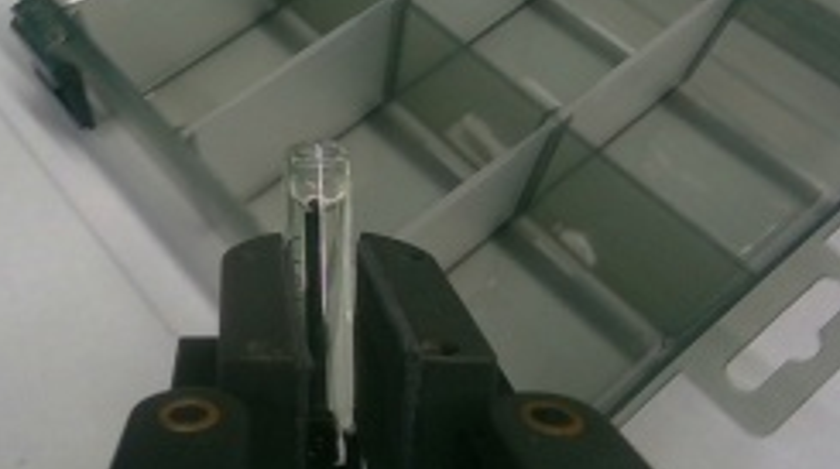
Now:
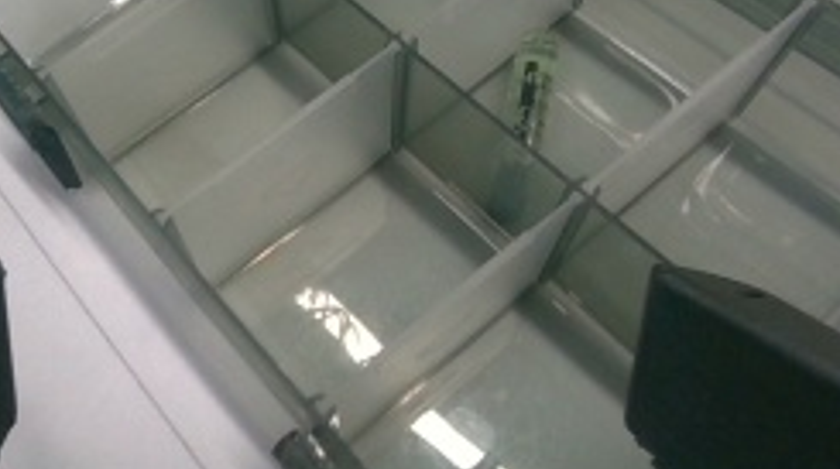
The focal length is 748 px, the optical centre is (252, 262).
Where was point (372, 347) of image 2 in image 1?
hidden
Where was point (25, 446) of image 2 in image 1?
[40, 360]
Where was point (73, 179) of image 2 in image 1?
[88, 121]
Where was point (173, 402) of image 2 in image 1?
[180, 320]
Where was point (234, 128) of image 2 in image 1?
[238, 82]
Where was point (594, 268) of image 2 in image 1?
[565, 196]
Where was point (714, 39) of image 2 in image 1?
[667, 18]
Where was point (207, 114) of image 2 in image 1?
[213, 69]
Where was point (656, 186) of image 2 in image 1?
[617, 139]
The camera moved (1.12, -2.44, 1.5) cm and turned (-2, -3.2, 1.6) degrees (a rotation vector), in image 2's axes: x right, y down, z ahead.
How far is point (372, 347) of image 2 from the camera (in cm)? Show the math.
Same point in image 1: hidden, so can't triangulate
Depth: about 17.1 cm
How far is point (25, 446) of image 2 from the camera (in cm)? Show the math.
Same point in image 1: (40, 360)
Lens distortion: small
Corrected for the turn = (40, 360) rotated by (2, 3.2, -1.6) degrees = (88, 338)
Shift in y = 338 - 446 = -108 px
Pixels from centre = 338 - 262 = 76 px
Depth = (focal length * move down - pixels from centre * move ahead) / shift = (748 * (-2.44) - 76 * 1.5) / (-108) = (-1825.12 - 114) / (-108) = -1939.12 / (-108) = 18.0 cm
